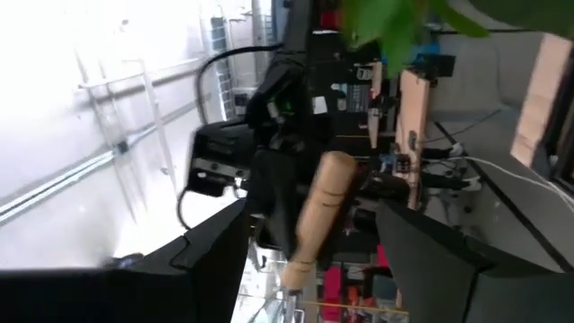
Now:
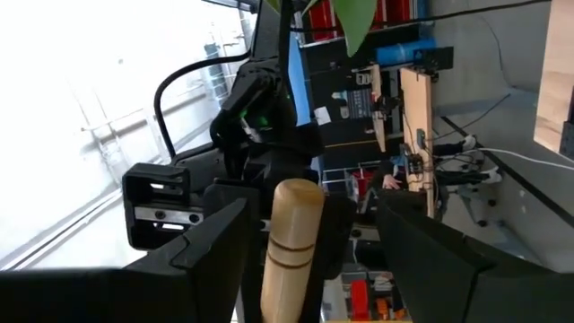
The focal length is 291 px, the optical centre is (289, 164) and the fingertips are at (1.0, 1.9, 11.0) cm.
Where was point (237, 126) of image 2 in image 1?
[266, 108]
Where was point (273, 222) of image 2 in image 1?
[318, 176]
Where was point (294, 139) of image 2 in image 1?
[311, 125]
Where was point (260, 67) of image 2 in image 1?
[290, 60]
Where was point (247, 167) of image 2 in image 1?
[283, 141]
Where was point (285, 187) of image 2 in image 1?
[331, 154]
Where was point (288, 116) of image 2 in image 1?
[308, 105]
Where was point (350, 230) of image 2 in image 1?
[354, 199]
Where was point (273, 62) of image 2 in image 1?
[301, 57]
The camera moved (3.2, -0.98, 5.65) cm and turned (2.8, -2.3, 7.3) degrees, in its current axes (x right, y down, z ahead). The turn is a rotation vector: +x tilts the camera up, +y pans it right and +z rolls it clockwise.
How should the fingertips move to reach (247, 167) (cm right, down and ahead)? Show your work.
Match in image 1: (283, 141)
Lens distortion: small
With the camera's turn undone = (283, 141) rotated by (-2.8, 2.3, -7.3) degrees = (293, 155)
Disparity in x = 293 − 247 = 46 px
Pixels from centre = 293 − 289 = 4 px
Depth = (focal length × move right − pixels from centre × move ahead) ÷ disparity = (291 × 3.2 − 4 × 5.65) ÷ 46 = (931.2 − 22.6) ÷ 46 = 908.6 ÷ 46 = 19.8 cm
Right of the camera = (x − centre x) × depth ÷ focal length = (247 − 289) × 19.8 ÷ 291 = -2.9 cm
Down from the camera = (y − centre y) × depth ÷ focal length = (167 − 164) × 19.8 ÷ 291 = 0.2 cm
Offset = (right, down, depth) − fingertips = (-2.9, 0.2, 19.8) − (1.0, 1.9, 11.0) = (-3.9, -1.7, 8.8) cm
Is that point where the fingertips would close? no
